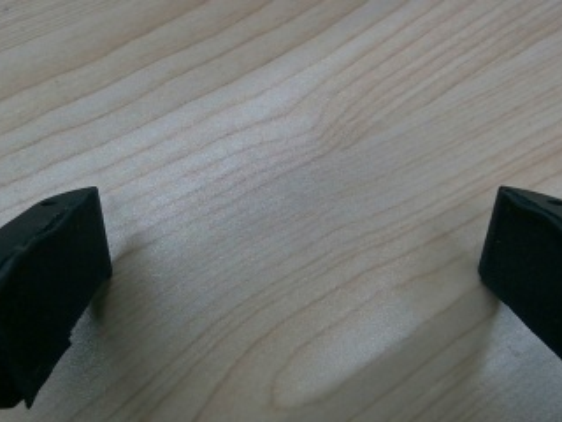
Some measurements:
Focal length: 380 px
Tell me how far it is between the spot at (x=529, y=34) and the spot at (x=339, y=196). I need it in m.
0.091 m

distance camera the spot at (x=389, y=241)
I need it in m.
0.102 m

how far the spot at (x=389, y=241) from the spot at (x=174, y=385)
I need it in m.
0.064 m

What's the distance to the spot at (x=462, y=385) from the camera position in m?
0.089 m

